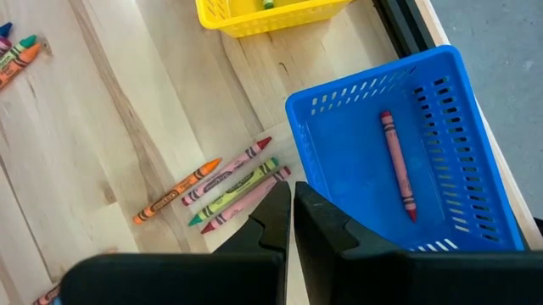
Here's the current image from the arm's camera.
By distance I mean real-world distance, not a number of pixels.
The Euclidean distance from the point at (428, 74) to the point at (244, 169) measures 15.5 cm.
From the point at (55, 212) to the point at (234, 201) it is 16.4 cm.
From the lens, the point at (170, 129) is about 24.0 cm away.
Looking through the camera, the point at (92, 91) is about 24.3 cm away.
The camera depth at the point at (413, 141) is 22.4 cm.
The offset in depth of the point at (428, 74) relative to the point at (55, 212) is -5.4 cm.
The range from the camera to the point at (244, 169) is 23.4 cm.
